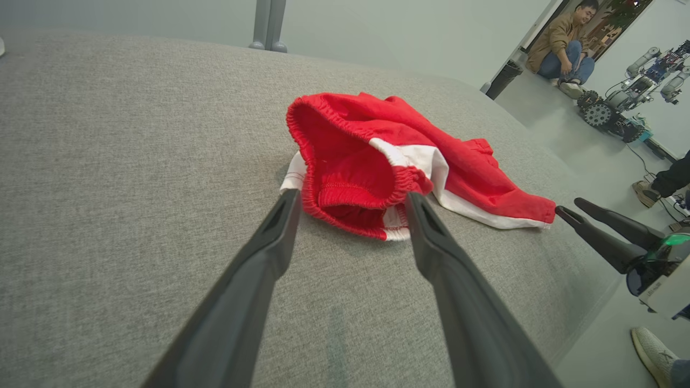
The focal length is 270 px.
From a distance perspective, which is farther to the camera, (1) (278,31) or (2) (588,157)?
(2) (588,157)

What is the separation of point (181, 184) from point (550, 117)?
2.582 m

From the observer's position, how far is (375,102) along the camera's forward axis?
0.616 ft

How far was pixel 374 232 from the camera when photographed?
18.4cm

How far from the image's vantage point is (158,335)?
0.409 feet

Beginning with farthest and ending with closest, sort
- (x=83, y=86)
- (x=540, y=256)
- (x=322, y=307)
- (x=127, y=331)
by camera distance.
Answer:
1. (x=540, y=256)
2. (x=83, y=86)
3. (x=322, y=307)
4. (x=127, y=331)

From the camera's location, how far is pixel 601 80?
2.584 metres

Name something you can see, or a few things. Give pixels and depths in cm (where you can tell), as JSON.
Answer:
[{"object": "wheeled machine", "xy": [620, 102], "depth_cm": 204.8}, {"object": "crouching person", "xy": [563, 42]}]

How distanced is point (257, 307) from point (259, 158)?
0.160 meters

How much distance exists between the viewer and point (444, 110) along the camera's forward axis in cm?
40.8

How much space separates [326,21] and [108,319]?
733 mm

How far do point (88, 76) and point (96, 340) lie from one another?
8.41 inches

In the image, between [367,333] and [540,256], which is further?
[540,256]

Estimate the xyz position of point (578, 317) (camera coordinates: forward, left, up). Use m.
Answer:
(0.262, -0.245, -0.138)

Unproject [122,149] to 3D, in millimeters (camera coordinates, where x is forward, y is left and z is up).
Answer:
(175, 152, 25)

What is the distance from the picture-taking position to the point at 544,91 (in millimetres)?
2471

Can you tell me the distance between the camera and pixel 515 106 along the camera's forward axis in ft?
6.297

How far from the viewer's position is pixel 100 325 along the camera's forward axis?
0.118 metres
